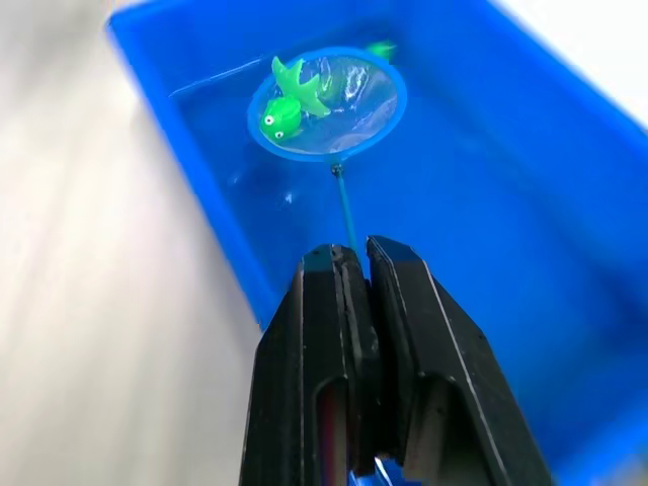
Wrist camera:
1. What's the depth of the green toy fish seen at <289, 106> in this frame? I need it in mm. Roughly is fine.
196
2. distance from camera to pixel <392, 302>? I need it in mm. Roughly is fine.
65
3. How far is pixel <604, 105> from the green toy fish seen at <289, 106>? I need it in mm. Roughly is fine.
144
4. Quick one: pixel <323, 64> nearer the lens than pixel <424, 266>?
nope
5. From the camera, how far is pixel <373, 344>? I need it in mm. Roughly is fine.
62
6. Quick one: depth of pixel <604, 105>? I need it in mm. Roughly is fine.
174
7. How far does the camera sit from pixel <171, 380>? I need it in mm. Roughly is fine.
197
8. Would you say pixel <453, 302> lies more than 33mm from where the camera is?
yep
